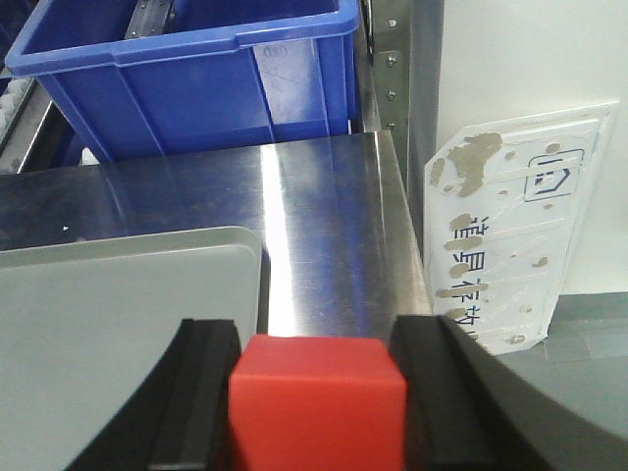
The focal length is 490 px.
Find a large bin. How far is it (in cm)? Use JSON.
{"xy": [247, 73], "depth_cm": 50.4}
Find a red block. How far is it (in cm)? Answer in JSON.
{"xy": [317, 404], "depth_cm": 9.0}
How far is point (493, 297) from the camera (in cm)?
106.5
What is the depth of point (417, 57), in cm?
74.3
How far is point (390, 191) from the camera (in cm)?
48.0
